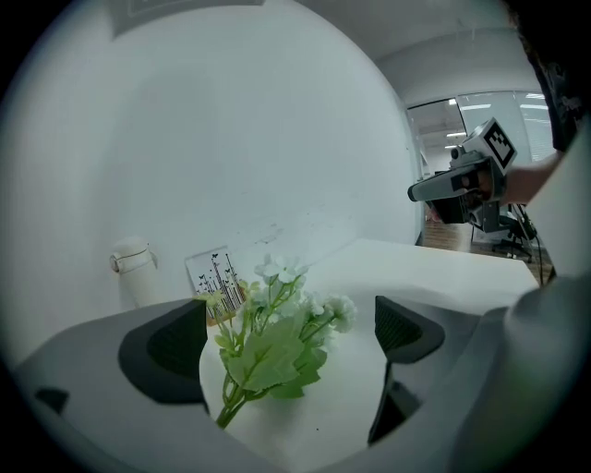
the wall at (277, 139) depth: 32 cm
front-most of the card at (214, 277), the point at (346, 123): The card at (214, 277)
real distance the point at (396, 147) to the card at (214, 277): 150 cm
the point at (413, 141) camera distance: 141 cm
